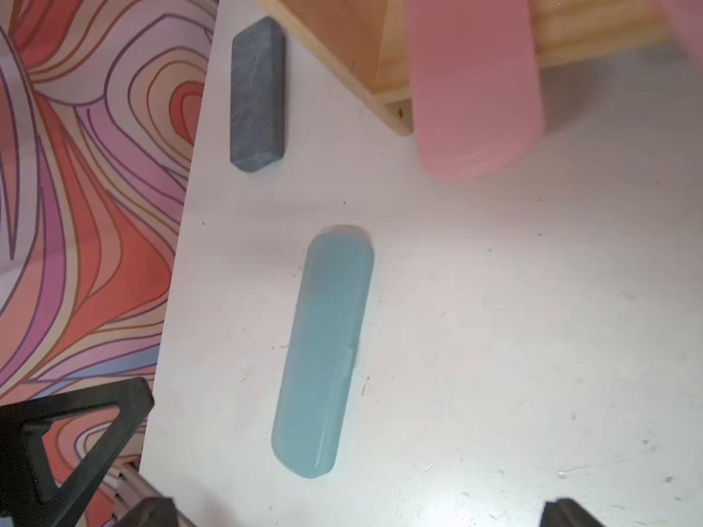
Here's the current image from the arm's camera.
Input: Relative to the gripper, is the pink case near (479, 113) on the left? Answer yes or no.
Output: no
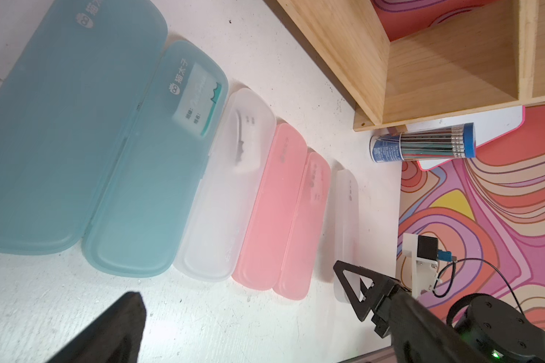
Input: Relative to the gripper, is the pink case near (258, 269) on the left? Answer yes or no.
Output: yes
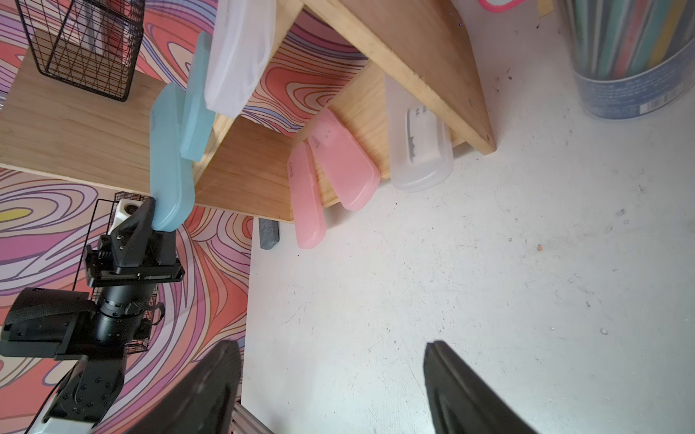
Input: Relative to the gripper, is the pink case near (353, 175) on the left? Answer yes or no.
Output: no
